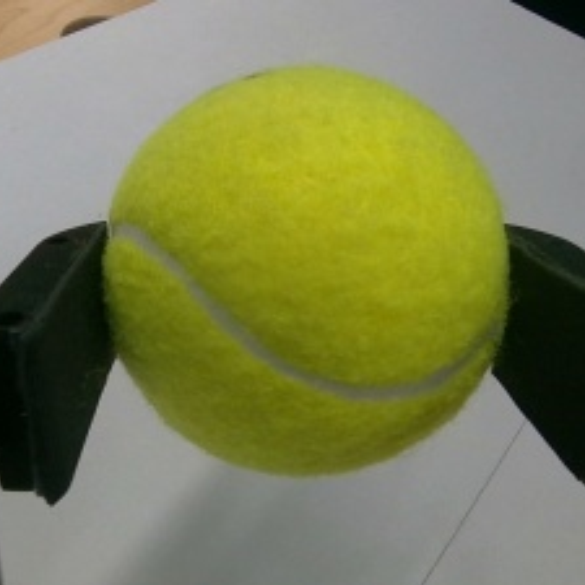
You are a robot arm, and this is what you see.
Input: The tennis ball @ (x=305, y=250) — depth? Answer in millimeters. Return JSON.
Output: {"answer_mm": 78}
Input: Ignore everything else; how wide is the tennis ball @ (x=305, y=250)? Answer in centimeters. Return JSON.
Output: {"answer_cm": 6.6}
